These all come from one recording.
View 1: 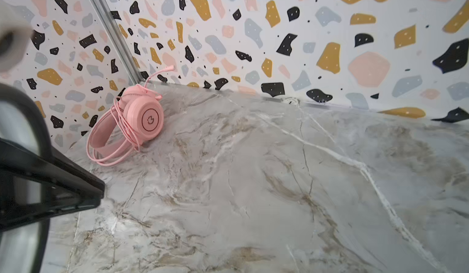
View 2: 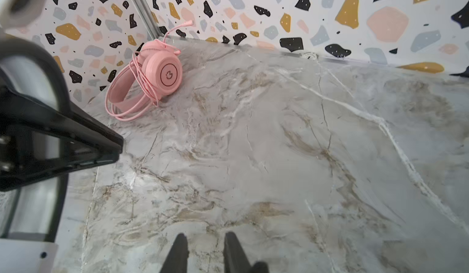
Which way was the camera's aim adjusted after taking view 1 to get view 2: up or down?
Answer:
Down
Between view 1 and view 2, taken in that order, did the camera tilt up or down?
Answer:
Down
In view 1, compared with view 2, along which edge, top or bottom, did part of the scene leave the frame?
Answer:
Bottom
